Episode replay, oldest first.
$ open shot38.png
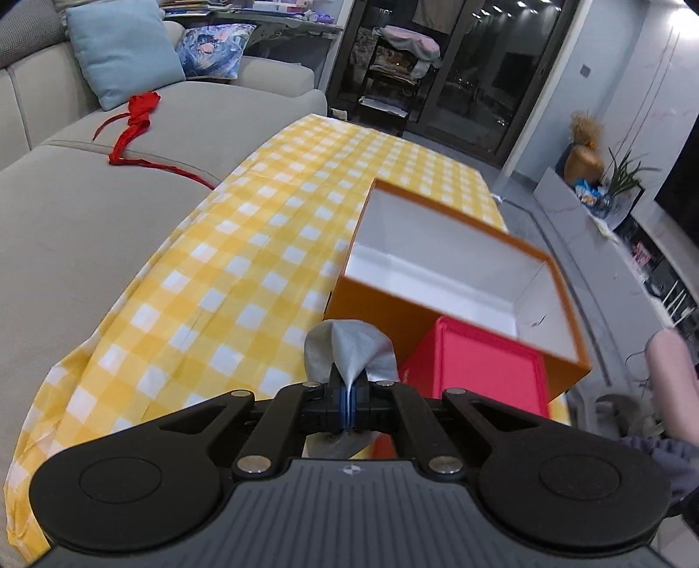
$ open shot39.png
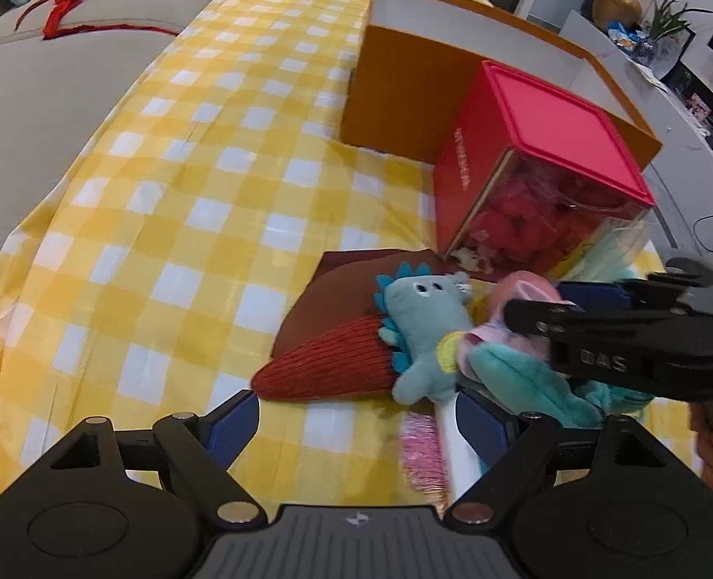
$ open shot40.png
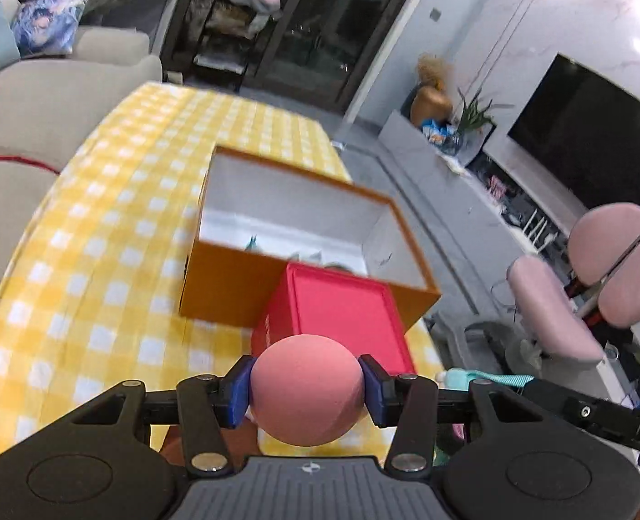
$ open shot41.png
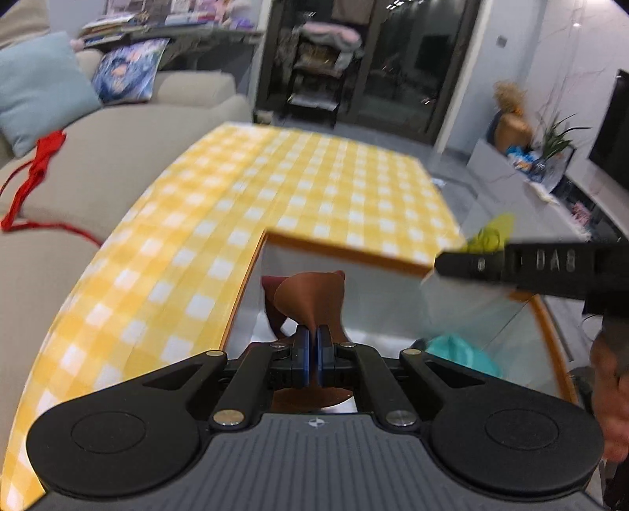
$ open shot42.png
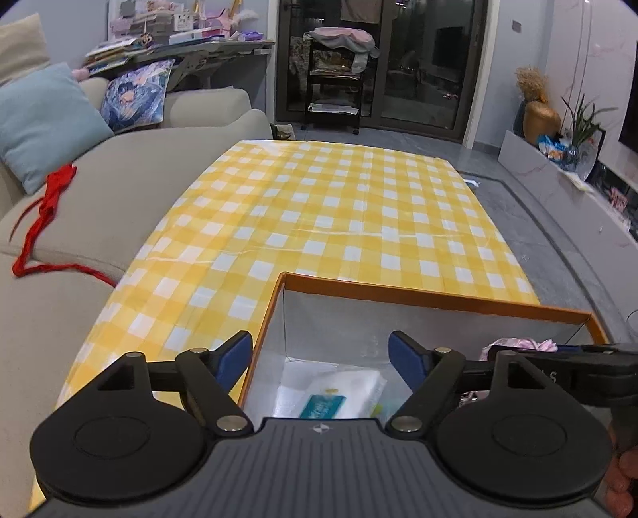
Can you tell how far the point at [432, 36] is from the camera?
Depth: 179.2 cm.
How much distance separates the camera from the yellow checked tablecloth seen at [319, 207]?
I'd estimate 50.1 cm.
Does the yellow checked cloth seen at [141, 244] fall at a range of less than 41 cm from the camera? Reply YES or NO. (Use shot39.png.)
YES.
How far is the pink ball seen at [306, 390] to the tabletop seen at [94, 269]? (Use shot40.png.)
Just about 35.6 cm.
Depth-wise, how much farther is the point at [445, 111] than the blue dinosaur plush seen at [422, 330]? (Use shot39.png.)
By about 8.5 cm.
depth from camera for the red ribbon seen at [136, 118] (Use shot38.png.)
Close to 58.4 cm.
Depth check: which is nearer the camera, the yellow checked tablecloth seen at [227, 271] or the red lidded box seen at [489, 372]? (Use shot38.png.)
The red lidded box is closest.
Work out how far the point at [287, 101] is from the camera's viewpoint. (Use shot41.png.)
It's about 210.1 cm away.
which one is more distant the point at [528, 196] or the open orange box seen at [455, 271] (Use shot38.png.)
The more distant is the point at [528, 196].
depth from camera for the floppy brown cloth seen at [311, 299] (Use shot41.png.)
I'd say 14.2 cm.
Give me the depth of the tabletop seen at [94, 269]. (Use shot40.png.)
Estimated at 34.7 cm.
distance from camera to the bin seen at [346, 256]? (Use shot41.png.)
Maybe 25.5 cm.
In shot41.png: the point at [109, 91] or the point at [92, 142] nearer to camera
The point at [92, 142] is in front.
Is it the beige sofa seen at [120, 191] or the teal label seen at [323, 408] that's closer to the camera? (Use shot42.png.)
Pretty sure it's the teal label.
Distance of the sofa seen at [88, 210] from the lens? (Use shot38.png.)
Roughly 38.6 cm.
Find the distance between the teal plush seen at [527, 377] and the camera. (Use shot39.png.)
18.0 cm.
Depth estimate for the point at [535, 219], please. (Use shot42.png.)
The depth is 141.9 cm.
